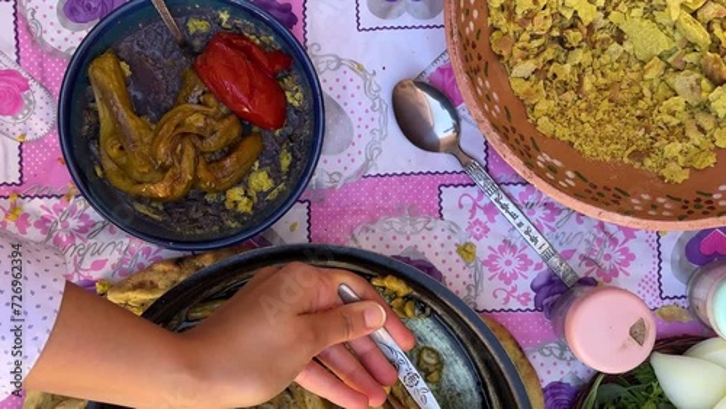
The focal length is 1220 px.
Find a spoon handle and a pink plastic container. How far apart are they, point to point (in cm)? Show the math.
Spoon handle: pixel (521, 224), depth: about 85.0 cm
Pink plastic container: pixel (606, 328), depth: about 81.0 cm
Gap in the image plane: about 8.5 cm
Depth gap = 85.0 - 81.0 = 4.0 cm
Straight-line distance = sqrt(gap in the image plane^2 + depth gap^2) = sqrt(8.5^2 + 4.0^2) = 9.4 cm
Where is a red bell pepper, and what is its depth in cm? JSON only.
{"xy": [244, 79], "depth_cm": 80.8}
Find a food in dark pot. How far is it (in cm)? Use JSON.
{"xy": [198, 124], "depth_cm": 81.3}
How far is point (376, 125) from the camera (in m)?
0.86
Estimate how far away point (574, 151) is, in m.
0.80
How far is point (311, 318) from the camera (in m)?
0.76
